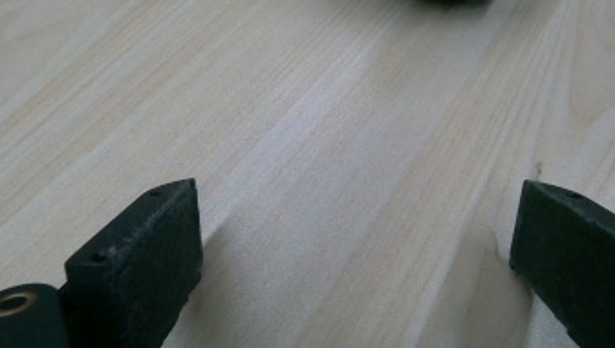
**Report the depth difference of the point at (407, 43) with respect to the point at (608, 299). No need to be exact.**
The point at (407, 43) is farther by 8 cm.

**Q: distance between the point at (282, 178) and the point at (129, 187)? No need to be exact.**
Close to 4 cm.

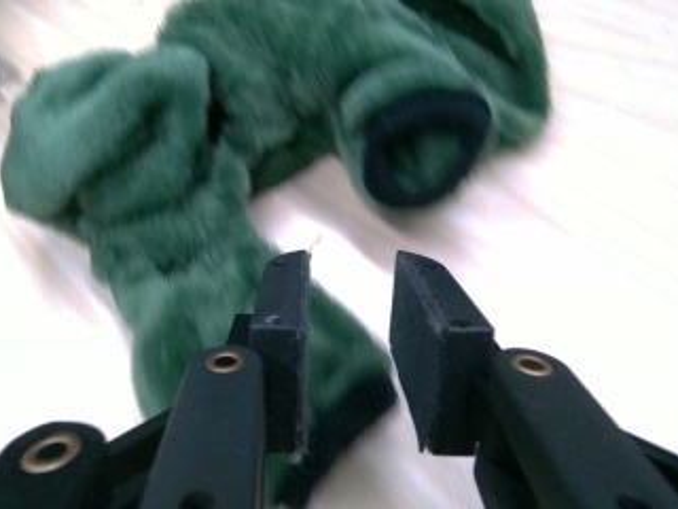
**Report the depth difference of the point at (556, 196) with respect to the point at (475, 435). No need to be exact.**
The point at (556, 196) is farther by 11 cm.

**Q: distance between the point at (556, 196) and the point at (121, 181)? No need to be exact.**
Close to 16 cm.

